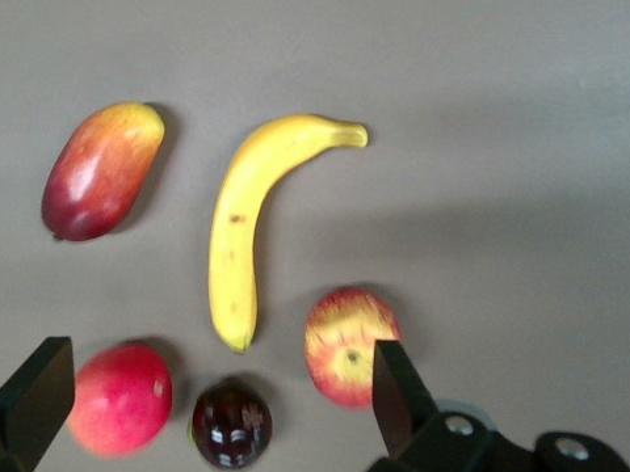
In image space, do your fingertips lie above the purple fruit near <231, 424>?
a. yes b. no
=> a
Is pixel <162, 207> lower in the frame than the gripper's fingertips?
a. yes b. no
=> b
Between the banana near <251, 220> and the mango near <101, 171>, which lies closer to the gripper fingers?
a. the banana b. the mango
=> a
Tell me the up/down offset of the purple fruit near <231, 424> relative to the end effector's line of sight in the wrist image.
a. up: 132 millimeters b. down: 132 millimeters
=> b
